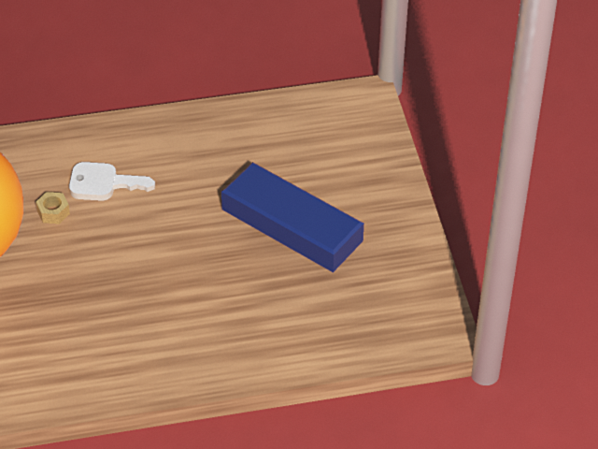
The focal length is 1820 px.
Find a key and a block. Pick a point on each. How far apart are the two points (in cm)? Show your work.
Key: pixel (103, 181), depth ≈ 82.5 cm
Block: pixel (292, 216), depth ≈ 79.8 cm
Offset across the image ≈ 8.8 cm
Depth offset = 82.5 - 79.8 = 2.7 cm
Straight-line distance = √(offset across the image² + depth offset²) = √(8.8² + 2.7²) = 9.2 cm
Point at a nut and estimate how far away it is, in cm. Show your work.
Pixel: (49, 202)
Edges: (44, 193), (60, 222)
Apparent size = √((60 - 44)² + (222 - 193)²) = 33 px
Actual size ≈ 1.6 cm
Depth = focal length · actual size / apparent size = 1820 · 1.6 / 33 = 88.2 cm
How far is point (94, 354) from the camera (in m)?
0.765
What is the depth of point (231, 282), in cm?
79.2
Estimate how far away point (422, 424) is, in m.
0.756
